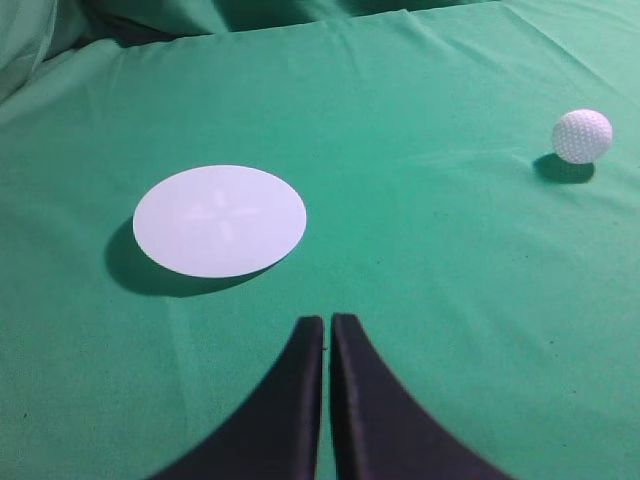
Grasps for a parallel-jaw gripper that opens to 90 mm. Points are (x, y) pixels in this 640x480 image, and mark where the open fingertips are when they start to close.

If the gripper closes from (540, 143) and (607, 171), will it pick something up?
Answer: Yes

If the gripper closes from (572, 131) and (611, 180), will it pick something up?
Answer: Yes

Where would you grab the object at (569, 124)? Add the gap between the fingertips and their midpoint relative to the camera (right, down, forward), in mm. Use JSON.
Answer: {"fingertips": [[527, 138], [628, 175]], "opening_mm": 76, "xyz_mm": [188, -50, 366]}

